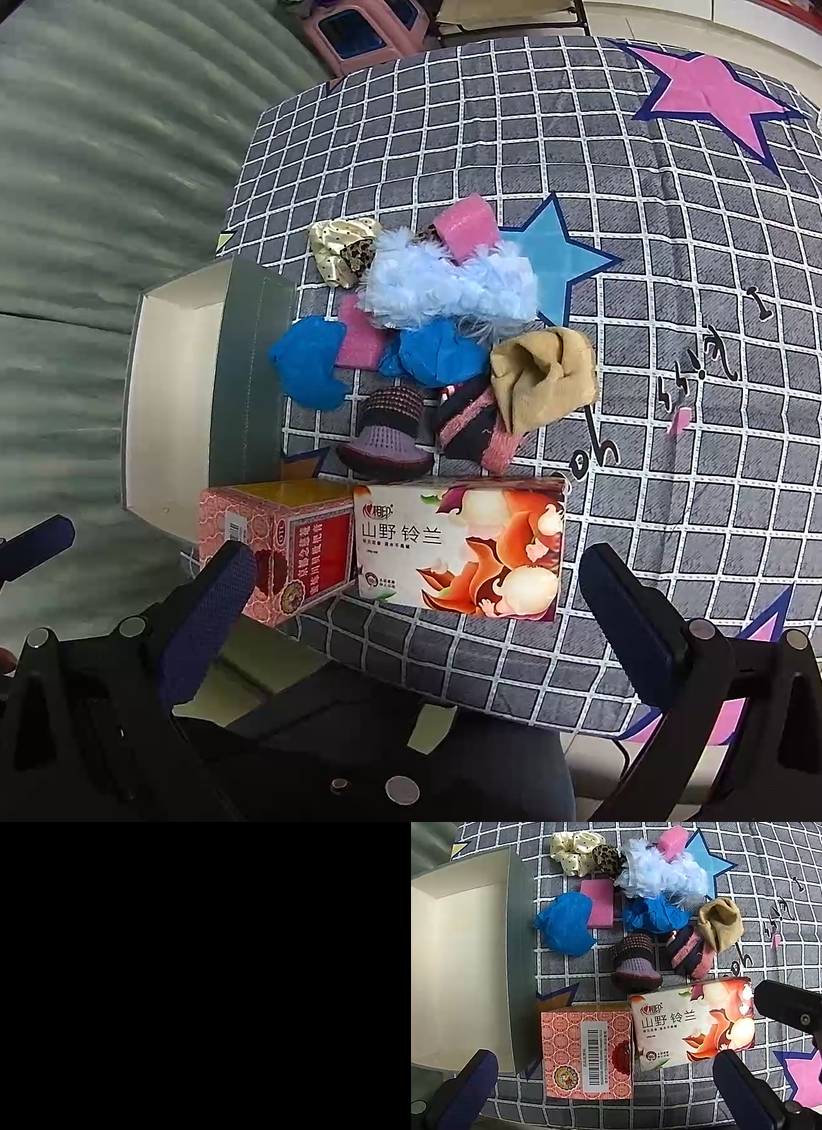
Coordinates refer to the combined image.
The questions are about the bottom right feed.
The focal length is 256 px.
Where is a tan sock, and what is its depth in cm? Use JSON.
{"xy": [720, 924], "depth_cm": 28.8}
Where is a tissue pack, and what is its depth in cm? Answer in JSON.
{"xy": [693, 1023], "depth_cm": 27.8}
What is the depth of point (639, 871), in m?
0.27
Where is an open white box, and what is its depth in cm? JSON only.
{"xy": [452, 962], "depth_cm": 37.2}
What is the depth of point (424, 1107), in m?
0.07
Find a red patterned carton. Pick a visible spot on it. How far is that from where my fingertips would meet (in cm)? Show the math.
Where the fingertips would meet: at (604, 1045), depth ≈ 13.1 cm
Red patterned carton: at (586, 1052), depth ≈ 20.4 cm
Forward = object depth - fingertip depth = 20.4 - 13.1 = 7.3 cm
Right of the fingertips ≈ -1.5 cm
Down from the fingertips ≈ 2.6 cm
Straight-line distance = sqrt(forward^2 + right^2 + down^2) = sqrt(7.3^2 + (-1.5)^2 + 2.6^2) = 7.9 cm
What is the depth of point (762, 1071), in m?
0.32
